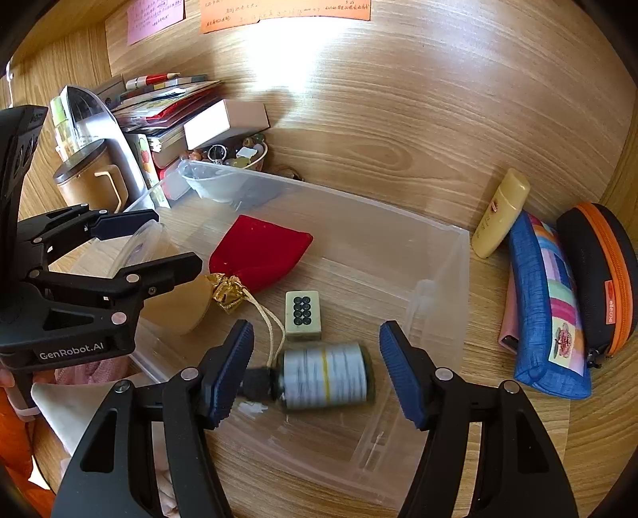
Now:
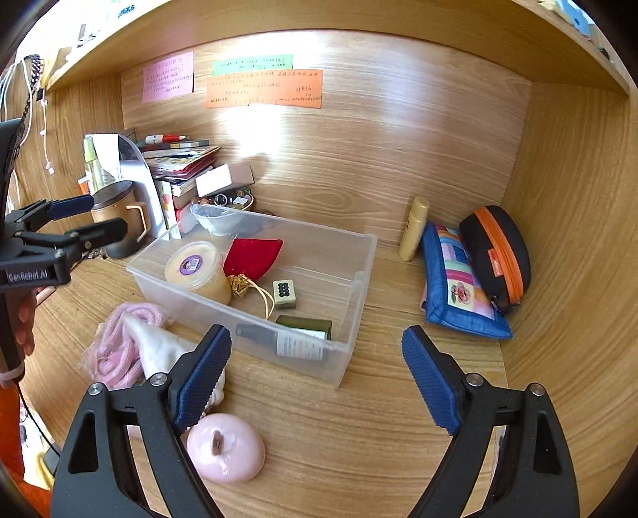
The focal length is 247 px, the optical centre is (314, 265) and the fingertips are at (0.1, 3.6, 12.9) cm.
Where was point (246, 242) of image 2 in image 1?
[255, 224]
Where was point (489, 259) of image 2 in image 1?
[604, 297]
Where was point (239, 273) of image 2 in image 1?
[232, 275]
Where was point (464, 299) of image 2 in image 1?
[565, 351]
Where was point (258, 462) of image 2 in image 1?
out of view
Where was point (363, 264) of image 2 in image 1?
[435, 270]
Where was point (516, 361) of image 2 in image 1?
[585, 427]
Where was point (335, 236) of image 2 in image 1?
[391, 218]
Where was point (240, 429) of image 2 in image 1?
out of view
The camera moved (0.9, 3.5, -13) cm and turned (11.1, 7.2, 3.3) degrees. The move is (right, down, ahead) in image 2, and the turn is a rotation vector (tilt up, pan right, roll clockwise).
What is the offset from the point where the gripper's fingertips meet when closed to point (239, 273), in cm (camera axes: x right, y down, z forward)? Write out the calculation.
In image 1: (232, 275)
Lens distortion: small
Corrected for the turn = (232, 275) rotated by (-11.1, -7.2, -3.3) degrees = (195, 332)
Disparity in y = 332 - 273 = 59 px
Pixels from centre = 332 - 265 = 67 px
Depth = (focal length * move down - pixels from centre * move ahead) / disparity = (247 * 3.5 - 67 * (-13)) / 59 = (864.5 - (-871)) / 59 = 1735.5 / 59 = 29.4 cm
Right of the camera ≈ -9.3 cm
Down from the camera ≈ 1.0 cm
From the fingertips = (right, down, depth) - fingertips = (-9.3, 1.0, 29.4) - (0.1, 3.6, 12.9) = (-9.4, -2.6, 16.5) cm
Between the fingers? no
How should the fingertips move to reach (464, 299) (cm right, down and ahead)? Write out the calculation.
In image 1: (565, 351)
Lens distortion: too large to triangulate
Depth by eye ≈ 24.2 cm
Right of the camera ≈ 17.1 cm
Down from the camera ≈ 3.9 cm
From the fingertips = (right, down, depth) - fingertips = (17.1, 3.9, 24.2) - (0.1, 3.6, 12.9) = (17.0, 0.3, 11.3) cm
Between the fingers? no
